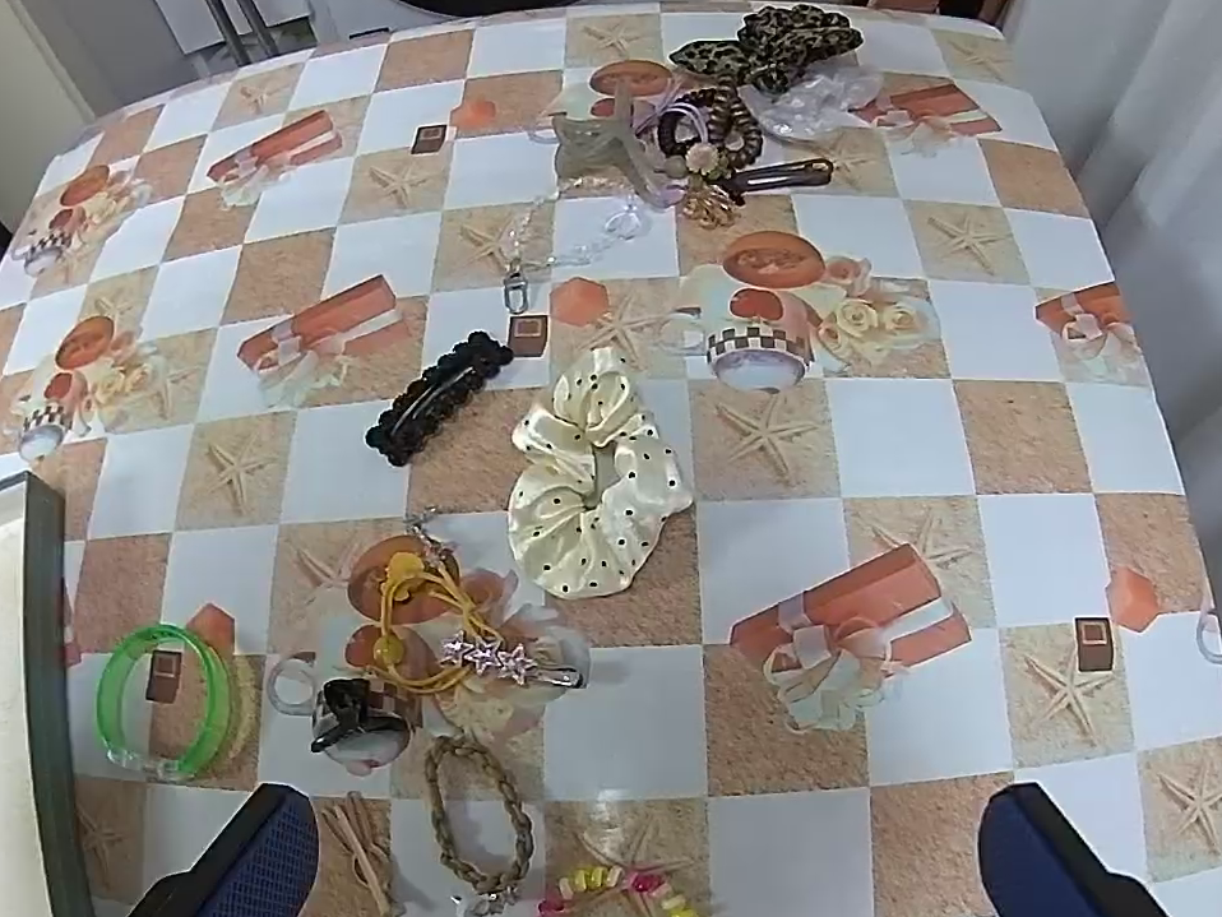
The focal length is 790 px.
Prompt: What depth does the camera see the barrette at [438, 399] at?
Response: 361 millimetres

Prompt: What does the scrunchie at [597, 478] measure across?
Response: 75 millimetres

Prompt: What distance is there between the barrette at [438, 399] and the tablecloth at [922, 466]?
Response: 232 millimetres

